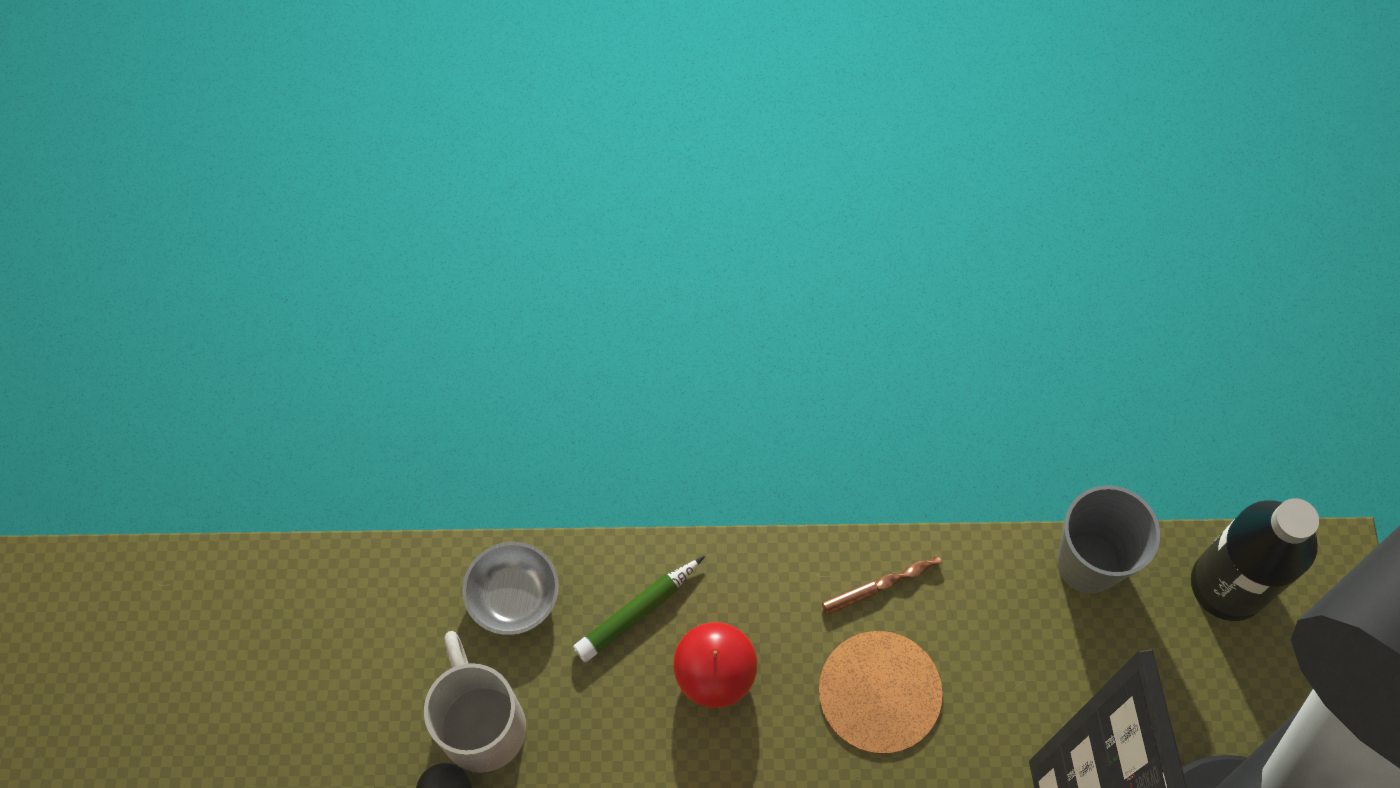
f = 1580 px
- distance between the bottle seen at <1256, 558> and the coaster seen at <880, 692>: 0.30 metres
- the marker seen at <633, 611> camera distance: 1.26 metres
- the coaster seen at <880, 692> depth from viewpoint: 1.25 metres
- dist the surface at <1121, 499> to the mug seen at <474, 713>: 0.54 metres
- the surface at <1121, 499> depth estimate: 1.24 metres
